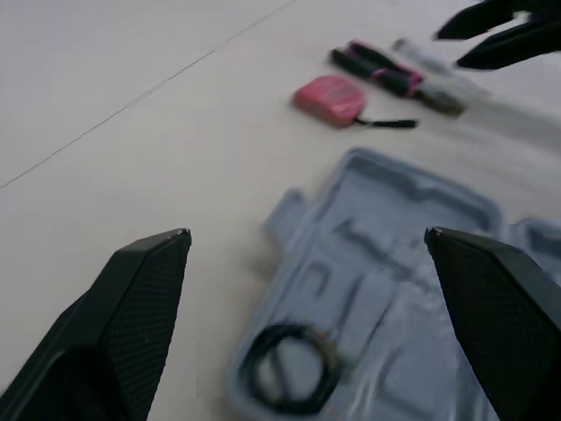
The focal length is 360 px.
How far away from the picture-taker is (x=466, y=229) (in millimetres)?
244

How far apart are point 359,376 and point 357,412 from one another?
0.053 feet

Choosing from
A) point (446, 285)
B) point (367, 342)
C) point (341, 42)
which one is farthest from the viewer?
point (341, 42)

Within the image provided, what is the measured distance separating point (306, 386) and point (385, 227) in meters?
0.12

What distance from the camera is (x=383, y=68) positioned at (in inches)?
14.84

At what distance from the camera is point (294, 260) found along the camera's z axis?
208 millimetres

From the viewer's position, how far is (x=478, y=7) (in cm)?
33.2

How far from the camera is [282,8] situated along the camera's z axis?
18.85 inches

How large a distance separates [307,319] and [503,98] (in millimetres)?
350

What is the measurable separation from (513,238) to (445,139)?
0.12 m

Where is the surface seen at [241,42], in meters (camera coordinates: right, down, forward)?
(-0.045, -0.194, 0.406)

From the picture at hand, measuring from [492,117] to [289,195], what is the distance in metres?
0.25

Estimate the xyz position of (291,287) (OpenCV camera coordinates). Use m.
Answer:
(0.006, 0.043, 0.196)

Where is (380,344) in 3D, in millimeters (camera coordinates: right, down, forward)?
(52, 70, 183)

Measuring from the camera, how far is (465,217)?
0.25 meters

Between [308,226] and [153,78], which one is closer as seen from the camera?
[308,226]

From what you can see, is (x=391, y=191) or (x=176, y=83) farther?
(x=176, y=83)

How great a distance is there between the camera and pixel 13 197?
0.784ft

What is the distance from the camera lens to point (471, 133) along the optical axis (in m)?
0.33

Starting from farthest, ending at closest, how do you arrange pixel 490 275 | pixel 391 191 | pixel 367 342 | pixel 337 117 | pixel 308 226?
pixel 337 117
pixel 391 191
pixel 308 226
pixel 367 342
pixel 490 275

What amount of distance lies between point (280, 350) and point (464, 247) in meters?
0.12

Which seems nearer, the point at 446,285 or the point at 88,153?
the point at 446,285

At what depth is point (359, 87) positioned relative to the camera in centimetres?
36.8
